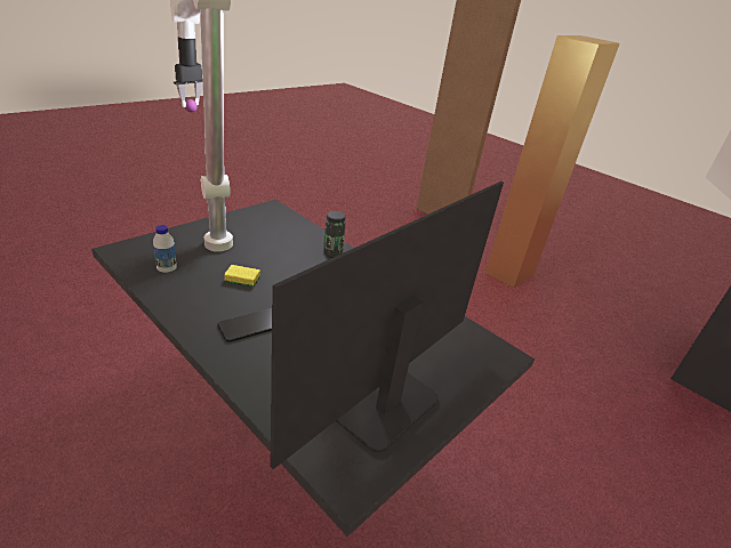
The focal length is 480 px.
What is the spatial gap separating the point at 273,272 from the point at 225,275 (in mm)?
144

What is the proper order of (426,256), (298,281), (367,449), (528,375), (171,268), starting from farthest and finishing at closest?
1. (528,375)
2. (171,268)
3. (367,449)
4. (426,256)
5. (298,281)

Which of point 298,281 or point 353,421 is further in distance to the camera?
point 353,421

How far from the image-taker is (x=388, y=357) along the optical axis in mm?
929

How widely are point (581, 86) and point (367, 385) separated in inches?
80.51

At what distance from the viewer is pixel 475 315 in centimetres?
266.1

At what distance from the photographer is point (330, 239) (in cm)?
147.7

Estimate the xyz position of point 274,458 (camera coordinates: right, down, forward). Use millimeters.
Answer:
(-149, 303, 786)

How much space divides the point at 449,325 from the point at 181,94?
110.1 cm

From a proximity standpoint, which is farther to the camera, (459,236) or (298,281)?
(459,236)

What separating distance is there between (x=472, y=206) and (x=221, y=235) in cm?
83.6

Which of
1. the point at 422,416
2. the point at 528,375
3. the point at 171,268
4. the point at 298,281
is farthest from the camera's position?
the point at 528,375

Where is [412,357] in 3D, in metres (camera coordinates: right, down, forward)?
(0.104, 0.185, 1.053)

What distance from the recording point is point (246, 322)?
3.931 feet

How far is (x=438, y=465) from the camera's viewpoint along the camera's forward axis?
182.9 centimetres

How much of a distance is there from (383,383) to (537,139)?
2.021m

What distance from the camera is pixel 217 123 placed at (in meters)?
1.243

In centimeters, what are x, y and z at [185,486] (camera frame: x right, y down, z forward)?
(-61.7, 73.1, 164.0)

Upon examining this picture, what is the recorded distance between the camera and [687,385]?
92.69 inches

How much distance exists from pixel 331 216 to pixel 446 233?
61.8cm

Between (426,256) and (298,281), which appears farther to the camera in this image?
(426,256)

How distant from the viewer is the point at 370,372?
920mm

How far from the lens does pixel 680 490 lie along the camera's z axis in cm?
186.1
